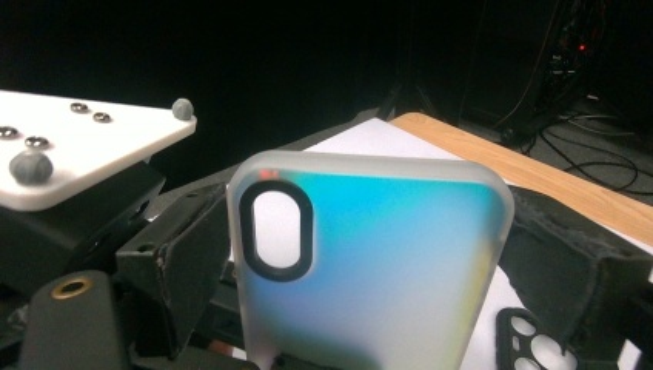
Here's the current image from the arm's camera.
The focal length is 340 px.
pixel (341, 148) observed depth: 0.508 meters
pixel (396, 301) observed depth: 0.083 meters
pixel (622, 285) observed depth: 0.062 meters
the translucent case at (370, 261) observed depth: 0.079 meters
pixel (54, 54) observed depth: 0.762 meters
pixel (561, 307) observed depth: 0.071 meters
